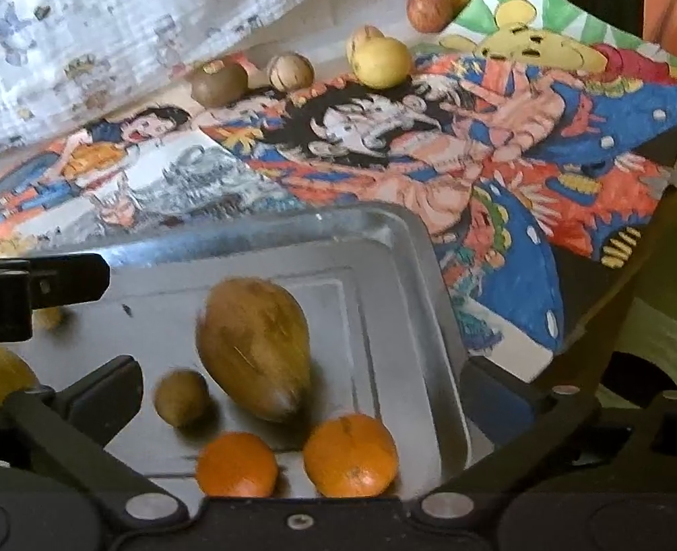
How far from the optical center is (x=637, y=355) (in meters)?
0.659

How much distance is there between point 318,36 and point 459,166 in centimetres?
36.2

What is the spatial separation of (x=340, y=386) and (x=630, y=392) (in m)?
0.657

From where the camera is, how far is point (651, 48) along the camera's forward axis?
49.5cm

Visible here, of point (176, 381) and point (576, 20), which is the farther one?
point (576, 20)

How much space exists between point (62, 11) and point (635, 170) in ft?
1.767

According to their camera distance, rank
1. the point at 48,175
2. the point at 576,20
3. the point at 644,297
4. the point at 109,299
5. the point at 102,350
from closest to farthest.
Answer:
the point at 102,350
the point at 109,299
the point at 48,175
the point at 576,20
the point at 644,297

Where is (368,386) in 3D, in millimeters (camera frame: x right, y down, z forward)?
(14, 53, 237)

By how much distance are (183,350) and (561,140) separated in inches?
12.52

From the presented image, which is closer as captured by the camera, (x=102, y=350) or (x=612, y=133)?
(x=102, y=350)

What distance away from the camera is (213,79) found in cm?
49.4

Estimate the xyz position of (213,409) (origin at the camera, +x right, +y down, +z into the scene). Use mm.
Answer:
(-60, 66, 237)

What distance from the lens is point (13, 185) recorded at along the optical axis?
450 mm

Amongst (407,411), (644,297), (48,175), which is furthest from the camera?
(644,297)

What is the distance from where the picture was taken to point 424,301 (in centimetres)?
25.5

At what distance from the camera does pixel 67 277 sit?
0.168 m

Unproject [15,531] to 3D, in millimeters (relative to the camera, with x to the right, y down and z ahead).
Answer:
(-37, 31, 45)

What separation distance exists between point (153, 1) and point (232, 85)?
0.427 ft

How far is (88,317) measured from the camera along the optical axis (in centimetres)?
28.9

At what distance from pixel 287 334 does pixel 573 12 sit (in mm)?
608

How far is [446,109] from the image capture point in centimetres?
44.8

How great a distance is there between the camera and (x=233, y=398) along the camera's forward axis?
223 mm

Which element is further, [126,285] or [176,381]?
[126,285]
